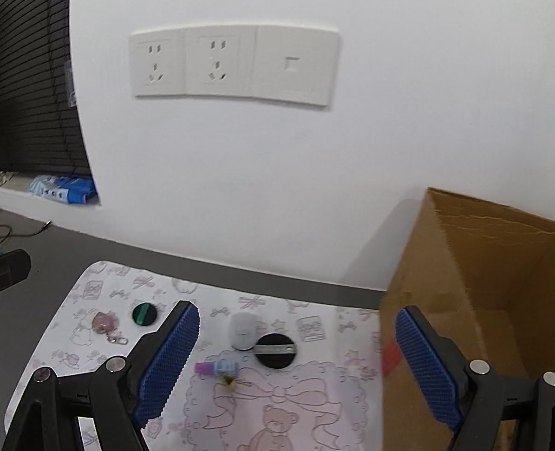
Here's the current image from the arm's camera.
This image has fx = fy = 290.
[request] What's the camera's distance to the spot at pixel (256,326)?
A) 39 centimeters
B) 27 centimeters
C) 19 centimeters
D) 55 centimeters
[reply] A
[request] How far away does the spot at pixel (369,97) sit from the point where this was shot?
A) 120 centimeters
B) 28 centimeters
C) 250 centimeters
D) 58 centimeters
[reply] B
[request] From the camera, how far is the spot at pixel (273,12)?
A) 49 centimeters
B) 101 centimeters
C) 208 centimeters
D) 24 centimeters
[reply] D
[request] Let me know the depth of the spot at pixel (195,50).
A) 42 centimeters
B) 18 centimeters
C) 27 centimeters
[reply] C
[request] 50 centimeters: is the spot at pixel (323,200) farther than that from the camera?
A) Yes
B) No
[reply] B
